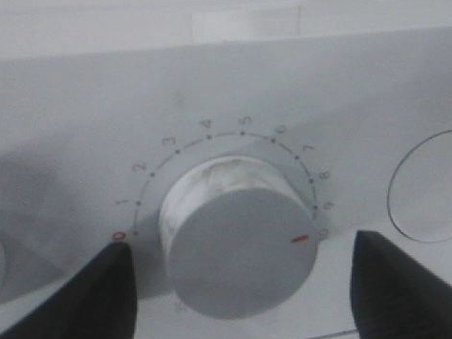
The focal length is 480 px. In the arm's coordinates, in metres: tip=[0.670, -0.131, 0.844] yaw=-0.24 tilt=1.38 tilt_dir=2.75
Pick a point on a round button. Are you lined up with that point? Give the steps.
Round button: pixel (445, 185)
Spot straight below the gripper: (231, 272)
Error right in the image ≈ -0.005 m (measured parallel to the ground, though from here the point appears right of the landing spot)
Error up in the image ≈ 0.018 m
Image right, in the arm's axes = (cos(yaw), sin(yaw)) = (cos(-0.24), sin(-0.24)) = (0.971, -0.238)
Image up, in the arm's axes = (-sin(yaw), cos(yaw)) = (0.238, 0.971)
Move = error right × image right + error up × image up = -0.005 × (0.971, -0.238) + 0.018 × (0.238, 0.971) = (-0.001, 0.019) m
New position = tip + move = (0.670, -0.131) + (-0.001, 0.019) = (0.669, -0.112) m
Distance to move = √((-0.001)² + 0.019²) = 0.019 m
Lined up (within 0.02 m)? 0.019 < 0.02, so yes
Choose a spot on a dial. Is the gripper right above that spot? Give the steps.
Dial: pixel (235, 242)
Spot straight below the gripper: (231, 272)
Error right in the image ≈ 0.009 m
Error up in the image ≈ 0.011 m
Image right, in the arm's axes = (cos(yaw), sin(yaw)) = (cos(-0.24), sin(-0.24)) = (0.971, -0.238)
Image up, in the arm's axes = (-sin(yaw), cos(yaw)) = (0.238, 0.971)
Move = error right × image right + error up × image up = 0.009 × (0.971, -0.238) + 0.011 × (0.238, 0.971) = (0.011, 0.009) m
New position = tip + move = (0.670, -0.131) + (0.011, 0.009) = (0.681, -0.122) m
Distance to move = √(0.011² + 0.009²) = 0.014 m
Lined up (within 0.02 m)? 0.014 < 0.02, so yes
